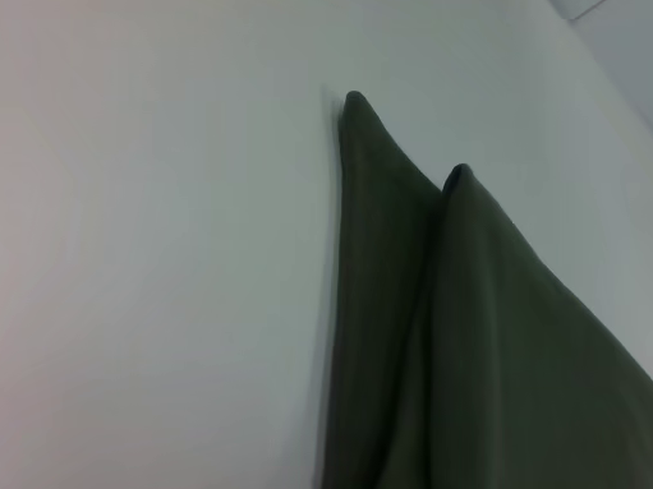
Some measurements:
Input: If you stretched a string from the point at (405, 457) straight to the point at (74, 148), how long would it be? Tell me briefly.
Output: approx 4.8 in
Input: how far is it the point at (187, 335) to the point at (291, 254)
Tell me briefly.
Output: roughly 2.5 in
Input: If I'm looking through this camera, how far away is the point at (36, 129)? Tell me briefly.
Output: Around 7.5 in.
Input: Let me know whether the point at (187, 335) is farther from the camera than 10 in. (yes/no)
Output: No.
